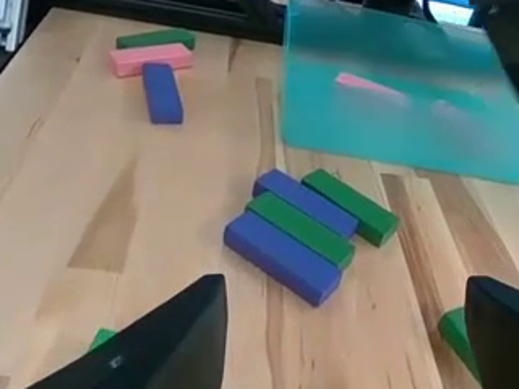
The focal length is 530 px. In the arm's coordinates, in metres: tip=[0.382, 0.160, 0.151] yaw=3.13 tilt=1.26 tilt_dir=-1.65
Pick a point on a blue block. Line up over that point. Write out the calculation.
Blue block: at (294, 265)
Going straight down, the gripper lands: below the image
Offset right in the image ≈ 0.007 m
Offset up in the image ≈ 0.153 m
Image right, in the arm's axes = (cos(yaw), sin(yaw)) = (cos(3.13), sin(3.13)) = (-1.000, 0.012)
Image up, in the arm's axes = (-sin(yaw), cos(yaw)) = (-0.012, -1.000)
Move = offset right × image right + offset up × image up = 0.007 × (-1.000, 0.012) + 0.153 × (-0.012, -1.000) = (-0.009, -0.153) m
Target = tip + move = (0.382, 0.160) + (-0.009, -0.153) = (0.373, 0.007) m
Distance to move = √((-0.009)² + (-0.153)²) = 0.153 m
Already lined up (within 0.02 m)? 0.153 ≥ 0.02, so no
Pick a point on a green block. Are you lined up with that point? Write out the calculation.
Green block: at (377, 221)
Going straight down, the gripper lands: below the image
Offset right in the image ≈ 0.065 m
Offset up in the image ≈ 0.208 m
Image right, in the arm's axes = (cos(yaw), sin(yaw)) = (cos(3.13), sin(3.13)) = (-1.000, 0.012)
Image up, in the arm's axes = (-sin(yaw), cos(yaw)) = (-0.012, -1.000)
Move = offset right × image right + offset up × image up = 0.065 × (-1.000, 0.012) + 0.208 × (-0.012, -1.000) = (-0.067, -0.207) m
Target = tip + move = (0.382, 0.160) + (-0.067, -0.207) = (0.315, -0.047) m
Distance to move = √((-0.067)² + (-0.207)²) = 0.218 m
Lined up (within 0.02 m)? 0.218 ≥ 0.02, so no
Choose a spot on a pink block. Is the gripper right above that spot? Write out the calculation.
Pink block: at (172, 54)
Going straight down, the gripper lands: below the image
Offset right in the image ≈ -0.116 m
Offset up in the image ≈ 0.399 m
Image right, in the arm's axes = (cos(yaw), sin(yaw)) = (cos(3.13), sin(3.13)) = (-1.000, 0.012)
Image up, in the arm's axes = (-sin(yaw), cos(yaw)) = (-0.012, -1.000)
Move = offset right × image right + offset up × image up = -0.116 × (-1.000, 0.012) + 0.399 × (-0.012, -1.000) = (0.111, -0.400) m
Target = tip + move = (0.382, 0.160) + (0.111, -0.400) = (0.493, -0.240) m
Distance to move = √(0.111² + (-0.400)²) = 0.415 m
Lined up (within 0.02 m)? 0.415 ≥ 0.02, so no
